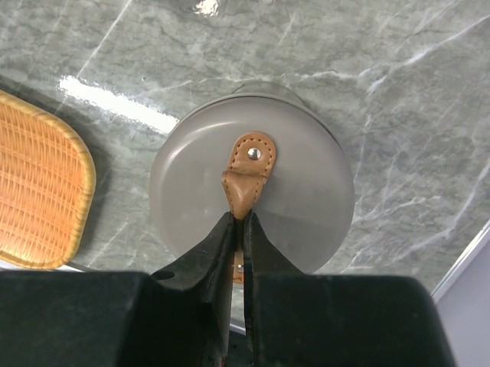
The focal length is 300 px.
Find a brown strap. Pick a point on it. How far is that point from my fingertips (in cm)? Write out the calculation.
Where the fingertips would meet: pixel (239, 219), depth ≈ 14.9 cm
Brown strap: pixel (253, 157), depth ≈ 13.6 cm
Forward = object depth - fingertip depth = 13.6 - 14.9 = -1.3 cm
Right of the fingertips ≈ 0.6 cm
Down from the fingertips ≈ -3.0 cm
Total distance = √(forward² + right² + down²) = √((-1.3)² + 0.6² + (-3.0)²) = 3.3 cm
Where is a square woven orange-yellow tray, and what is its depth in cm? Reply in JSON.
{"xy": [47, 164], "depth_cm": 31.9}
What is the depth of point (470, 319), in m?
0.353
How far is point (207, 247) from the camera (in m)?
0.097
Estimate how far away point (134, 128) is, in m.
0.309
